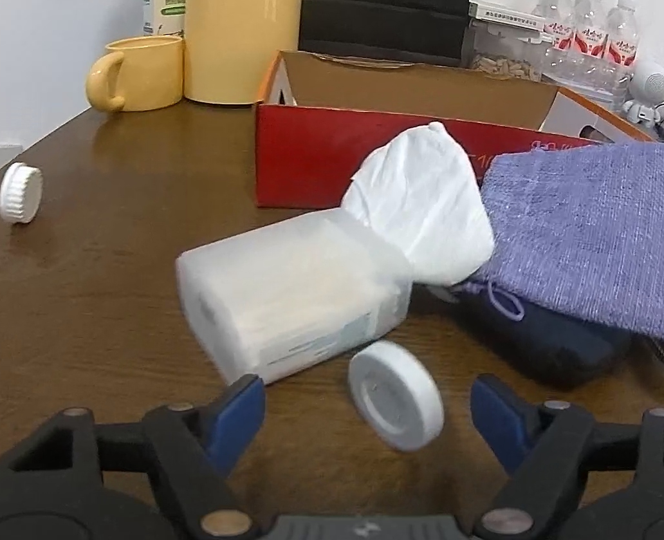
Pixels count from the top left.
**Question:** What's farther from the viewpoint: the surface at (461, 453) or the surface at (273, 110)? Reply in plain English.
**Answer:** The surface at (273, 110) sits farther back.

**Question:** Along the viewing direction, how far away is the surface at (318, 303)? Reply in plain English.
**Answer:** About 18.9cm from the camera.

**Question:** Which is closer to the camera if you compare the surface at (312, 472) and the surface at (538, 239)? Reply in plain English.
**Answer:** The surface at (312, 472).

